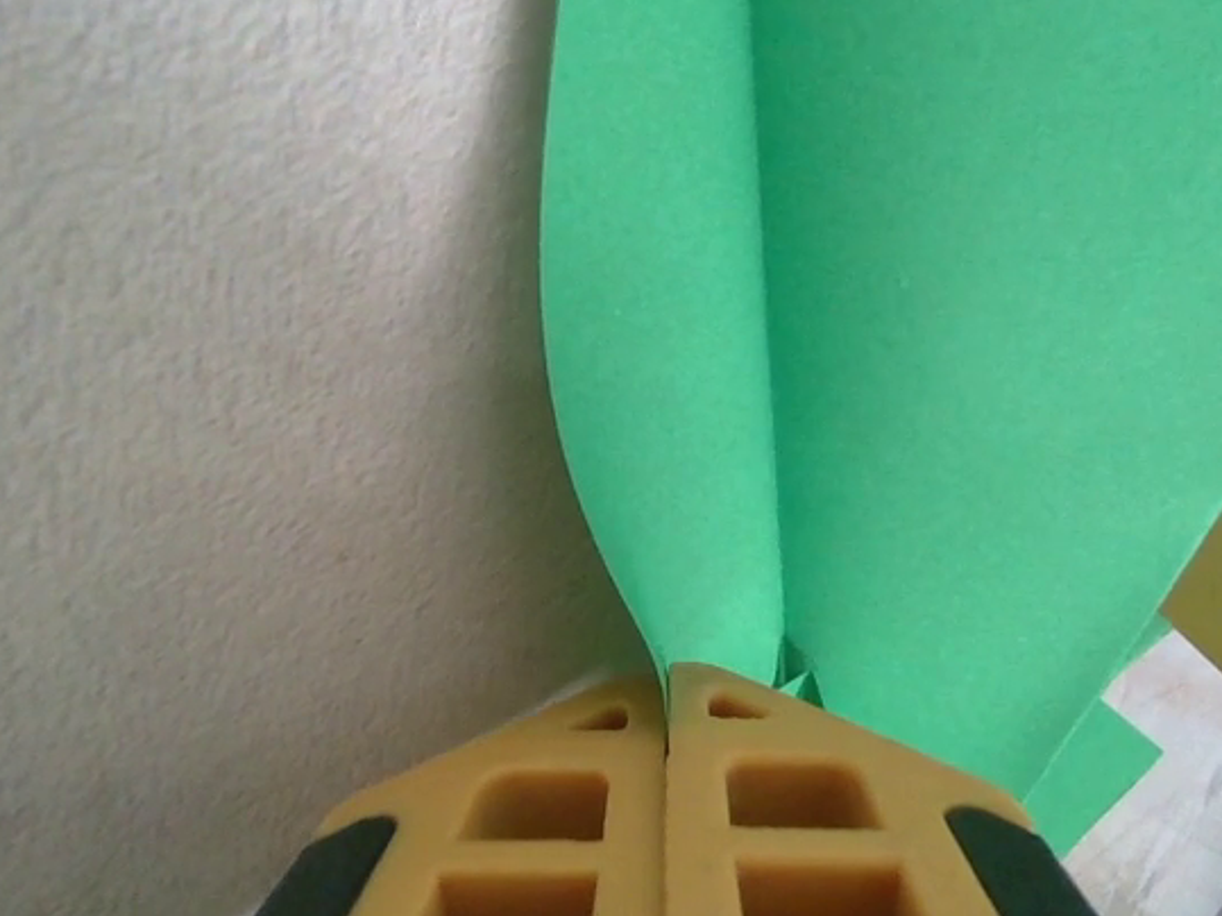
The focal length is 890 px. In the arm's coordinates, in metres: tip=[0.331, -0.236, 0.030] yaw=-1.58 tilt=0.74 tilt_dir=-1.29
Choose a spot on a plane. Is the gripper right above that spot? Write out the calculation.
Plane: pixel (960, 300)
Spot straight below the gripper: (591, 657)
Gap right in the picture ~ 0.034 m
Gap up in the picture ~ 0.041 m
Picture right, in the arm's axes = (cos(yaw), sin(yaw)) = (cos(-1.58), sin(-1.58)) = (-0.009, -1.000)
Picture up, in the arm's axes = (-sin(yaw), cos(yaw)) = (1.000, -0.009)
Move = gap right * picture right + gap up * picture up = 0.034 * (-0.009, -1.000) + 0.041 * (1.000, -0.009) = (0.041, -0.034) m
Goal = tip + move = (0.331, -0.236) + (0.041, -0.034) = (0.372, -0.270) m
Length of the move = sqrt(0.041**2 + (-0.034)**2) = 0.053 m
Lined up (within 0.02 m)? 0.053 >= 0.02, so no
